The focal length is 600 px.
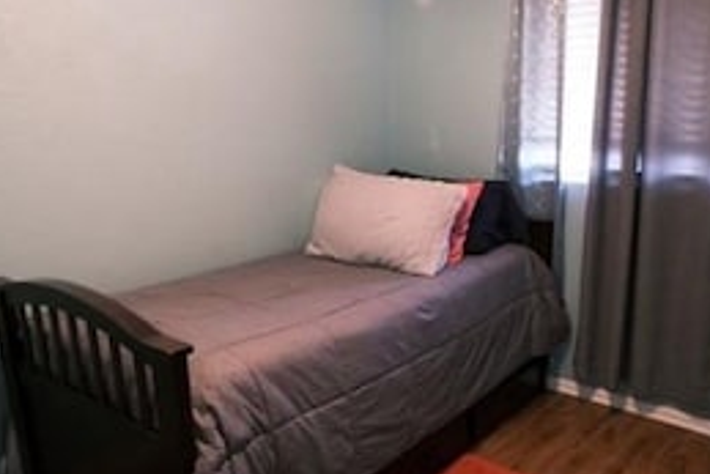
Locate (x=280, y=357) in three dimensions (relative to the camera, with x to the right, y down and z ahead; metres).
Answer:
(-0.16, 0.31, 1.57)

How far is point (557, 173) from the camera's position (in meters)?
2.51

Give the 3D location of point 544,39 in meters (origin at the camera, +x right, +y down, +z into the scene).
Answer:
(0.84, -0.84, 2.50)

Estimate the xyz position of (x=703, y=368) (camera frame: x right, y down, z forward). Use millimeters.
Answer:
(1387, 523, 2104)

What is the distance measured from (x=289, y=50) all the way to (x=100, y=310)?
160 centimetres

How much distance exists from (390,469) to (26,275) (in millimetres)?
1300

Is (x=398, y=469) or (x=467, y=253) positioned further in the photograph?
(x=467, y=253)

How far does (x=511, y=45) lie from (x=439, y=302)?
1272mm

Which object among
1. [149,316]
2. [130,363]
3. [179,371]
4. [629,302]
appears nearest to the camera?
[179,371]

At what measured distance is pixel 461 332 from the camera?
207cm

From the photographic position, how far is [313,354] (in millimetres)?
1627

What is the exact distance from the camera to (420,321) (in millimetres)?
1930

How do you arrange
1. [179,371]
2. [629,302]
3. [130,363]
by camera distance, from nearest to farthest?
[179,371] < [130,363] < [629,302]

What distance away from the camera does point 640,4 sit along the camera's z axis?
211 cm

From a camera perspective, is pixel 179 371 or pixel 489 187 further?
pixel 489 187

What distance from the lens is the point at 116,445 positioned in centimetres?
156

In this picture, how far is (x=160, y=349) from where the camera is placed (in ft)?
4.27

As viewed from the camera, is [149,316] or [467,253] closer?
[149,316]

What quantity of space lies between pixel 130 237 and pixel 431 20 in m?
1.70

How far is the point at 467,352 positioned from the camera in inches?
82.4

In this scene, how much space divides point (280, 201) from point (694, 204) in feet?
5.68

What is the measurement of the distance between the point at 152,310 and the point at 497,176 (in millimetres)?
1582

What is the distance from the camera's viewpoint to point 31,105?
2054 mm
